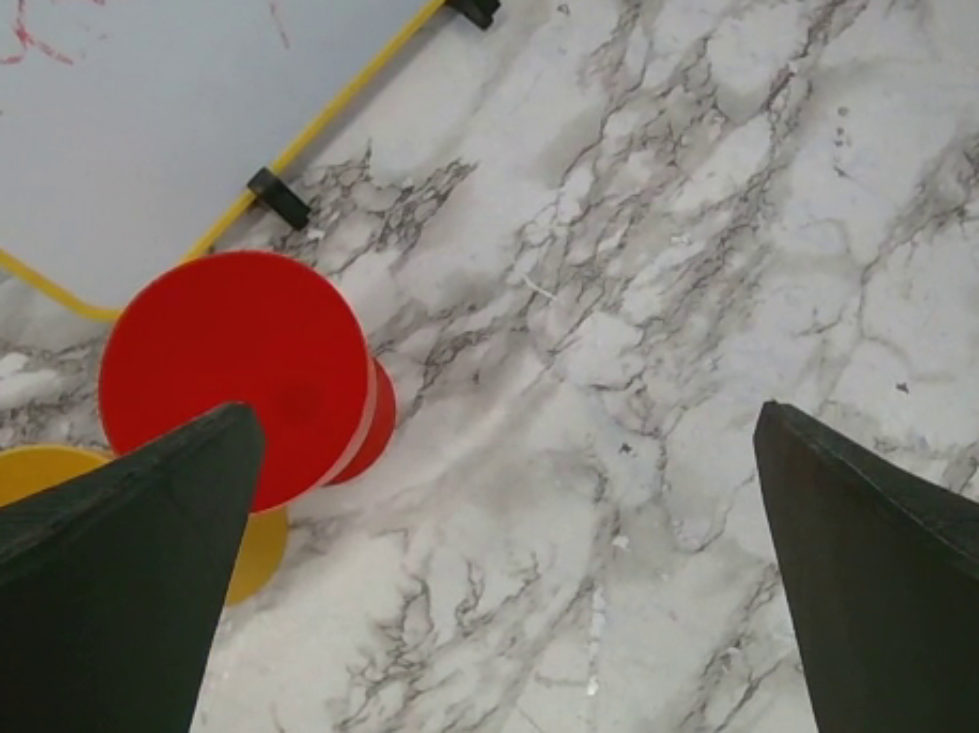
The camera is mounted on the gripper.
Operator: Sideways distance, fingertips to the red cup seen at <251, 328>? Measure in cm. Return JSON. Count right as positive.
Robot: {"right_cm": -8.7}
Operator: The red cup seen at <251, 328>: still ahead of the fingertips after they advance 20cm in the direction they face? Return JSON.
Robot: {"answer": false}
